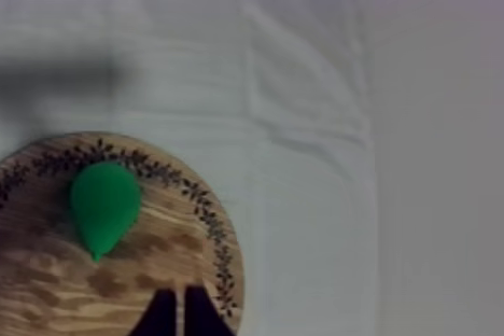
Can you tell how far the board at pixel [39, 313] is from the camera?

~0.355 metres

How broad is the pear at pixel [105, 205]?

~0.064 metres

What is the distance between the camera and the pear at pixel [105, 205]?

~0.335 metres

